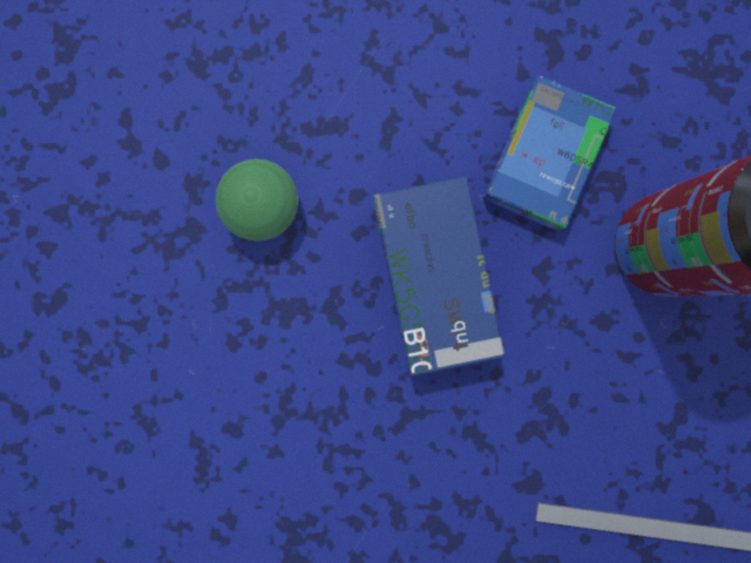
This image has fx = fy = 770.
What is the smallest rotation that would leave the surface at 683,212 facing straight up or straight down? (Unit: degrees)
About 90 deg.
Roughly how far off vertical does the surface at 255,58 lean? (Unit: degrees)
About 90 deg.
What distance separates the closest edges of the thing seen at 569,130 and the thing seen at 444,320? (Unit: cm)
About 0.9 centimeters.
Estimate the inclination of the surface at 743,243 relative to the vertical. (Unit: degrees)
About 45 deg.
